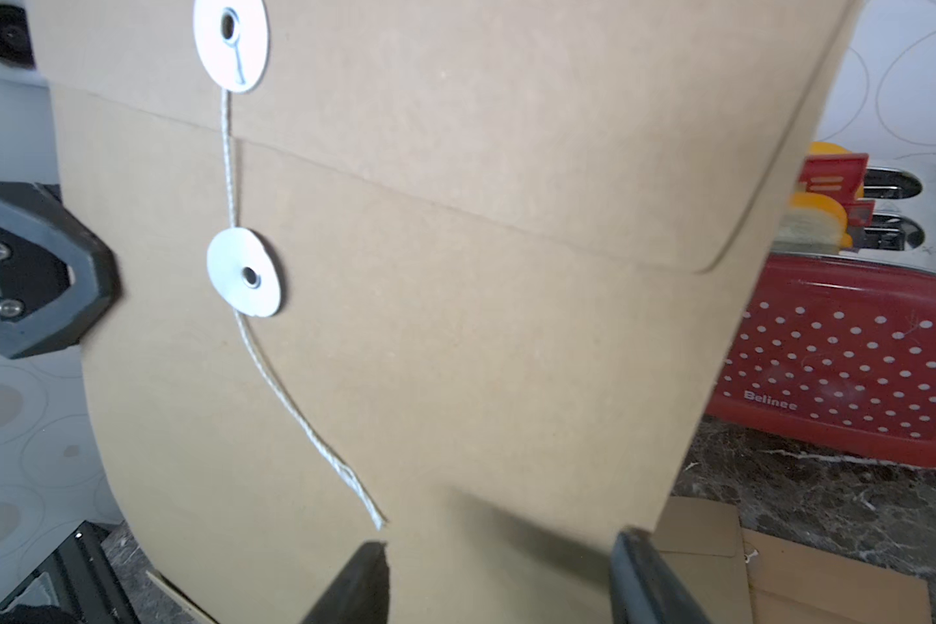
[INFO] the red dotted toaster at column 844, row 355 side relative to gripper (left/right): right
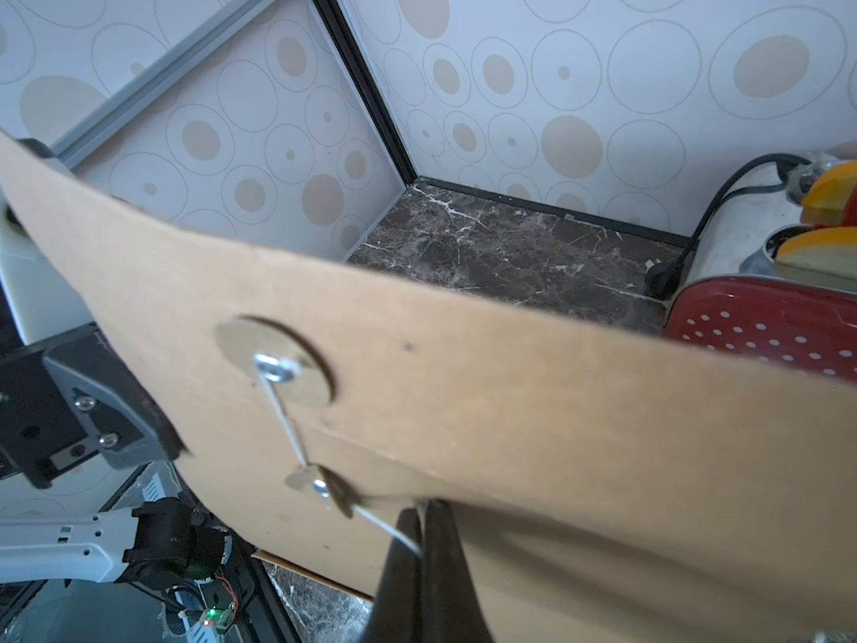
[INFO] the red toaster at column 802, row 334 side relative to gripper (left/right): right
